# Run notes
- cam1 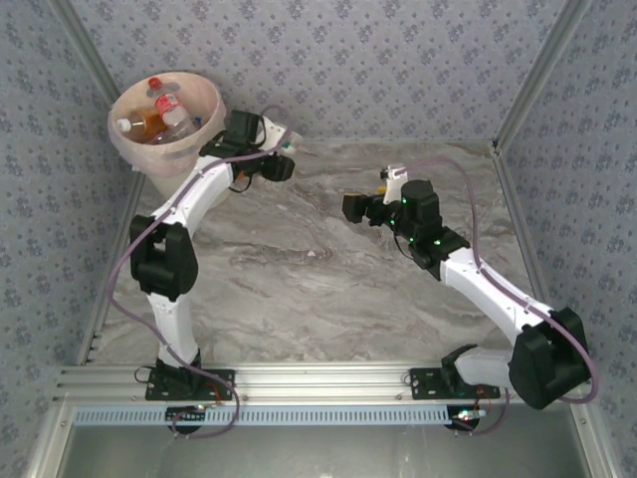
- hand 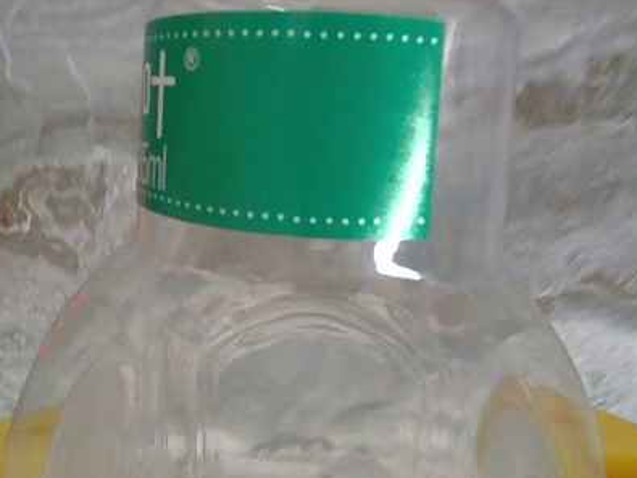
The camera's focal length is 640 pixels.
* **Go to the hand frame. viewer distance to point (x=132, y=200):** 27.7 cm
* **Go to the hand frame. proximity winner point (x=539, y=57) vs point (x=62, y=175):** point (x=62, y=175)
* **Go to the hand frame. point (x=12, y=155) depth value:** 27.3 cm
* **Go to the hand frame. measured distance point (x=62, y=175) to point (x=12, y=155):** 2.4 cm
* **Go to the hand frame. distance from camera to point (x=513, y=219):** 30.5 cm
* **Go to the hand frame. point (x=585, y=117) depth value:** 32.5 cm
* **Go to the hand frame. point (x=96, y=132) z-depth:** 28.1 cm
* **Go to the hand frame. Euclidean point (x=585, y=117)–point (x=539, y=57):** 3.9 cm
